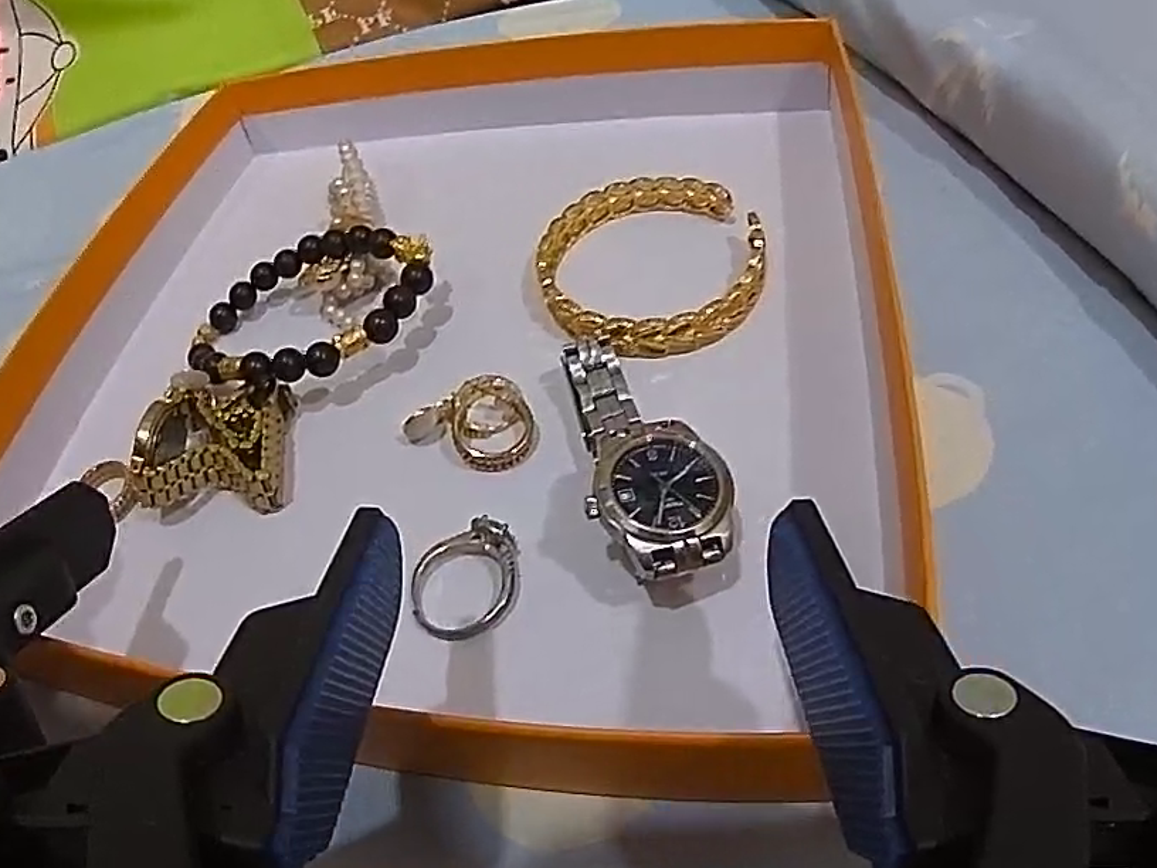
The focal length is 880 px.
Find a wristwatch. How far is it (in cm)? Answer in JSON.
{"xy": [662, 488], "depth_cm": 15.8}
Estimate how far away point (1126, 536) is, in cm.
14.0
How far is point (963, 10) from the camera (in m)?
0.235
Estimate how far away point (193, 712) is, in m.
0.072
